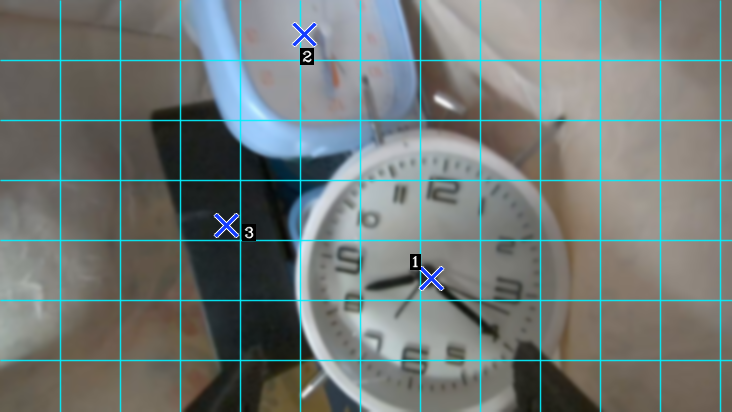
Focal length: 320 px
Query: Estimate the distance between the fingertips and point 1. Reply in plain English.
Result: Distance is 40 mm.
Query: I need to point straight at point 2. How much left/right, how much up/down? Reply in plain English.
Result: Go 33 mm to the left and 83 mm up.
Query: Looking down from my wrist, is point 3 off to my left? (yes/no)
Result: yes
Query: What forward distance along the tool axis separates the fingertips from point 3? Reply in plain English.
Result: Roughly 74 mm.
